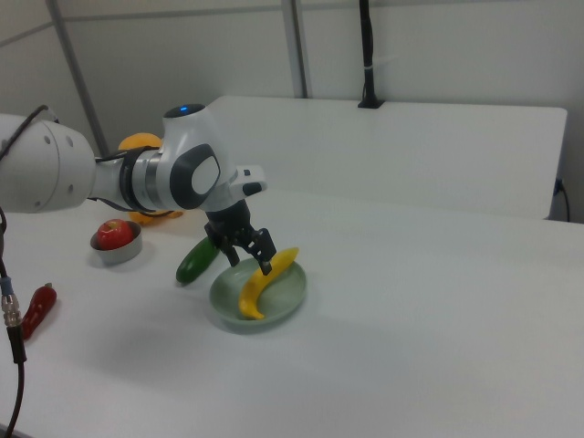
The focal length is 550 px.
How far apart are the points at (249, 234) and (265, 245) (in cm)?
3.6
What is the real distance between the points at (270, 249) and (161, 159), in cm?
28.3
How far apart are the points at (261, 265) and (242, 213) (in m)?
0.115
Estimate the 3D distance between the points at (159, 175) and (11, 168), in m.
0.270
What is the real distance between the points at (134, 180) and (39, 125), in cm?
23.6
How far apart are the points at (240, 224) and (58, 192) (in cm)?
40.2
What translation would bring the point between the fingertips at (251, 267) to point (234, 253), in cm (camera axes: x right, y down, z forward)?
-3.4, -2.8, 1.5
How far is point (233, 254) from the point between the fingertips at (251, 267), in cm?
4.6
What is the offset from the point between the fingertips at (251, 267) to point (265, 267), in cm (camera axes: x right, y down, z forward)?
2.9, -0.4, -4.2
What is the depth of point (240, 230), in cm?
99.8
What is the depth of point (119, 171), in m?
0.856
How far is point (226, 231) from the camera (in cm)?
98.2
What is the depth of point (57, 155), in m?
0.610
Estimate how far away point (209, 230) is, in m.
1.056
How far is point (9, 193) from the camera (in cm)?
57.4
